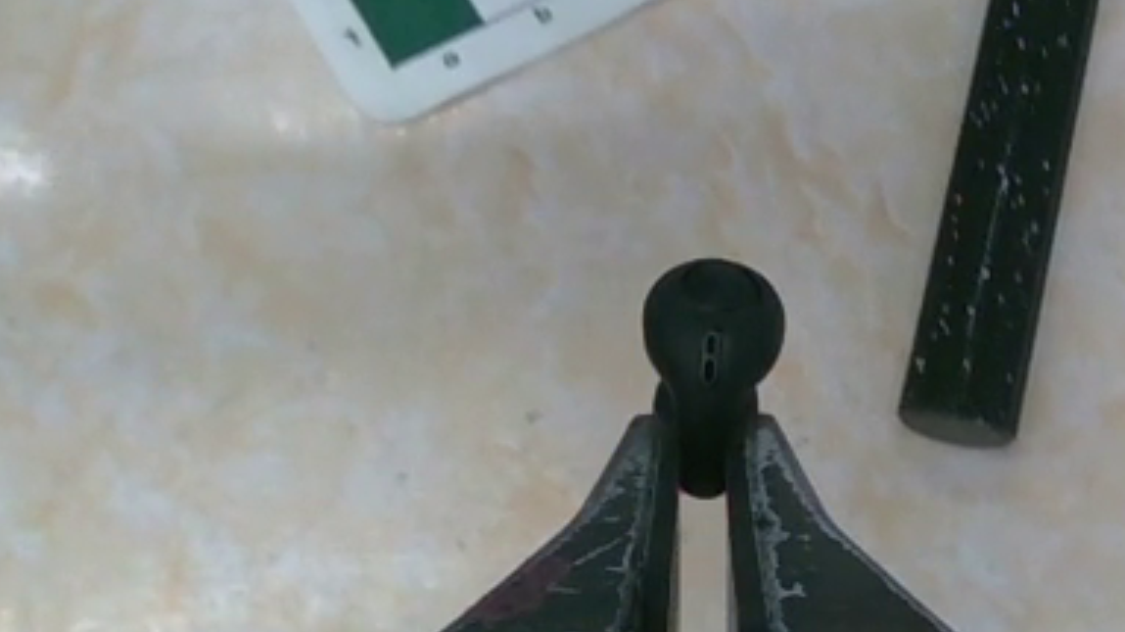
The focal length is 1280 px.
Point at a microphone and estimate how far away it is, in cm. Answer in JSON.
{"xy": [1006, 192], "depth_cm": 42.5}
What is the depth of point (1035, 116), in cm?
43.4
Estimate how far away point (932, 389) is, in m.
0.403
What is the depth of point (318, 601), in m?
0.387
